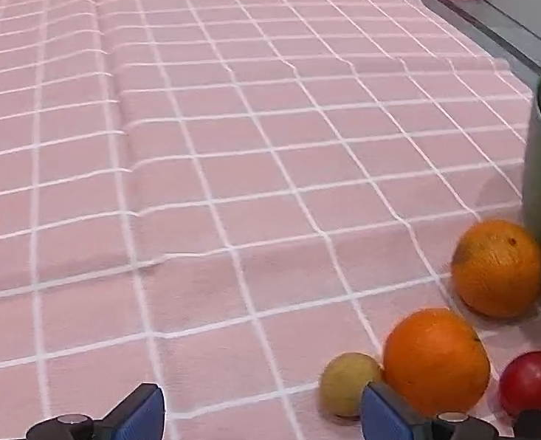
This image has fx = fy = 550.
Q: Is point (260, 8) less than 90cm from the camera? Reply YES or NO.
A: YES.
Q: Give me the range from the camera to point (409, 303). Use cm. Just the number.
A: 24.9
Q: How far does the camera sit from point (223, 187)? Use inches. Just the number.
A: 11.6
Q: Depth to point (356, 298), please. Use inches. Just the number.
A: 9.7
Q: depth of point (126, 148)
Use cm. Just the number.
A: 31.6
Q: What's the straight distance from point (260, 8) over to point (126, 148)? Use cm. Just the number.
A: 24.8
